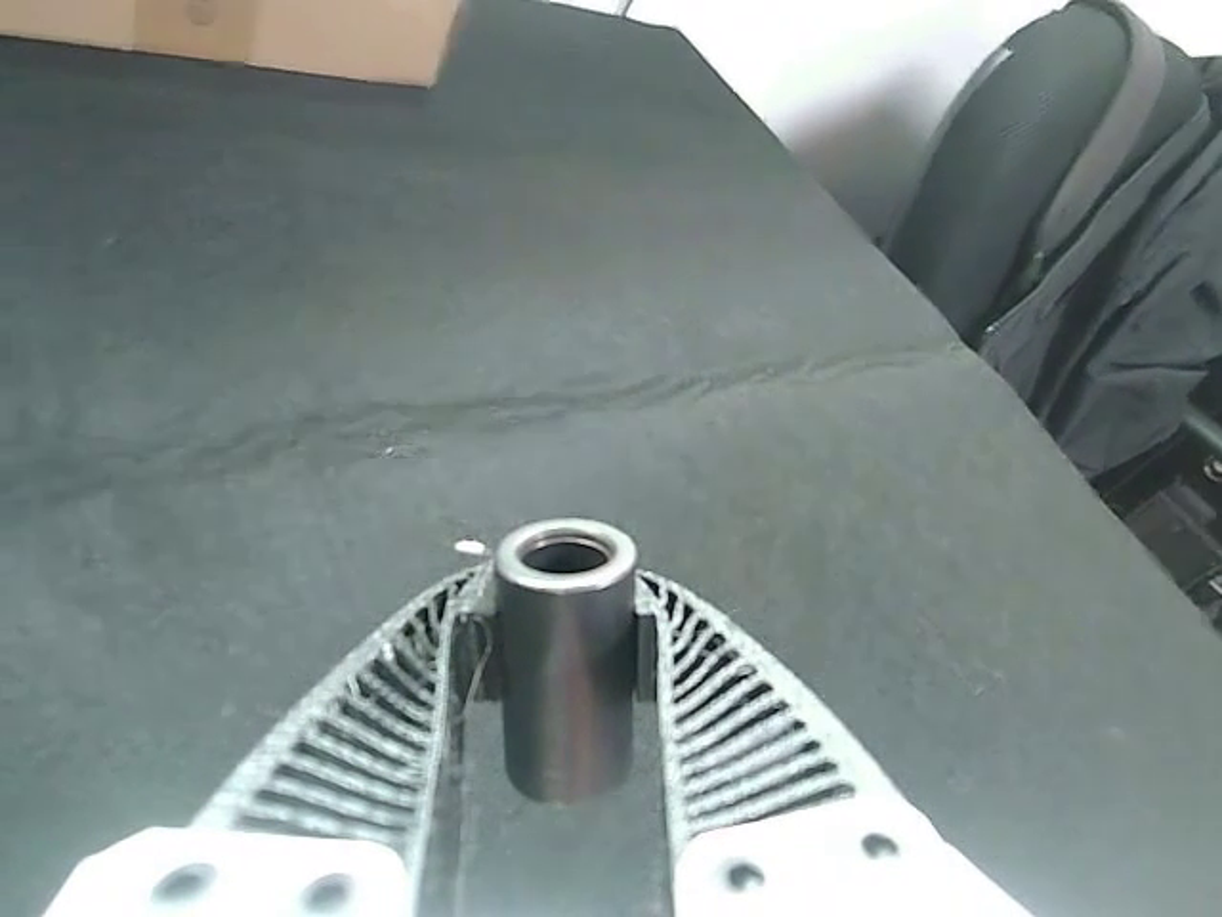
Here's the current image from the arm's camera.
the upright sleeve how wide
About 2.1 centimetres, judging by the image.

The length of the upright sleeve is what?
I'd guess 4.1 centimetres.

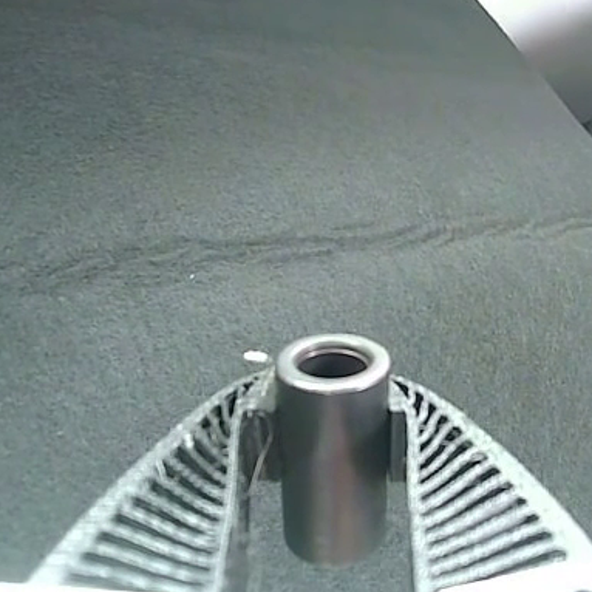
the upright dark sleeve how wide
About 2.0 centimetres, judging by the image.

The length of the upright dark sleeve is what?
I'd guess 4.1 centimetres.

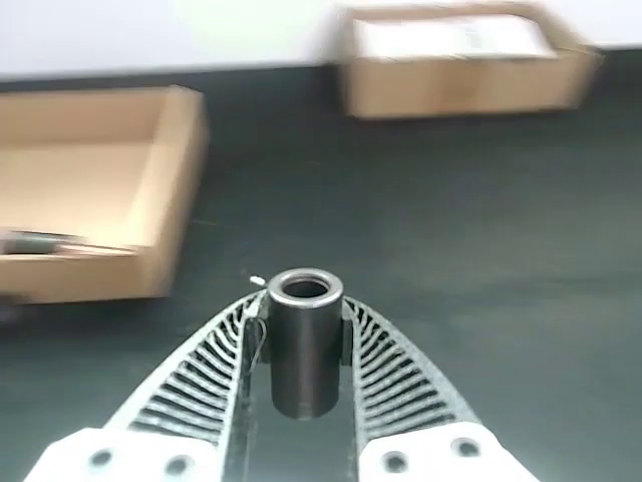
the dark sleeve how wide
About 2.1 centimetres, judging by the image.

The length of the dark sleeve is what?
I'd guess 4.2 centimetres.

